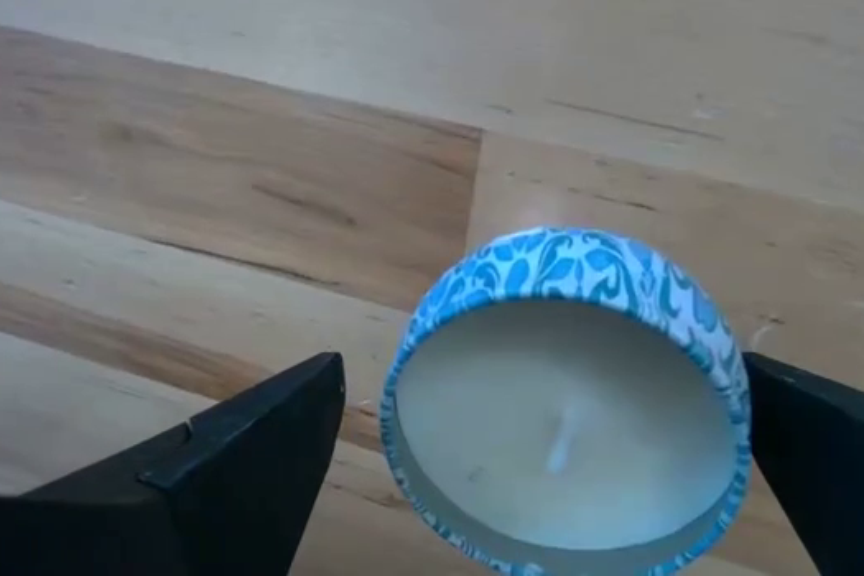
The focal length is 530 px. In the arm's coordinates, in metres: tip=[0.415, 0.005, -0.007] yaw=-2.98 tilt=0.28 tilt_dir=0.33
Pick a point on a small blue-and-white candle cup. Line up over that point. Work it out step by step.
Small blue-and-white candle cup: pixel (593, 450)
Going straight down, the gripper lands at: (550, 369)
Offset right in the image ~ 0.011 m
Offset up in the image ~ -0.022 m
Image right, in the arm's axes = (cos(yaw), sin(yaw)) = (cos(-2.98), sin(-2.98)) = (-0.987, -0.161)
Image up, in the arm's axes = (-sin(yaw), cos(yaw)) = (0.161, -0.987)
Move = offset right * image right + offset up * image up = 0.011 * (-0.987, -0.161) + (-0.022) * (0.161, -0.987) = (-0.014, 0.020) m
Goal = tip + move = (0.415, 0.005) + (-0.014, 0.020) = (0.401, 0.025) m
Distance to move = sqrt((-0.014)**2 + 0.020**2) = 0.024 m
Already lined up (within 0.02 m)? 0.024 >= 0.02, so no
